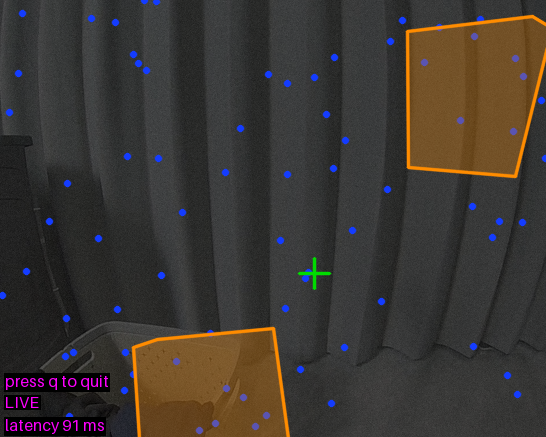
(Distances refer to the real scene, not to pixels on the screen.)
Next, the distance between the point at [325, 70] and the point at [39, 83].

898mm

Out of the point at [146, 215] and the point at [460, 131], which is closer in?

the point at [460, 131]

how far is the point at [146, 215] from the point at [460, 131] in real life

1012mm

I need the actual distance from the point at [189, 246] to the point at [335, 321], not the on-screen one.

558mm

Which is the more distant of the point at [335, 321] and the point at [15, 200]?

the point at [335, 321]

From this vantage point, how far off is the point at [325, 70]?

827mm

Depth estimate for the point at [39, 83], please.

835mm

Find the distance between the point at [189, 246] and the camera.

915mm

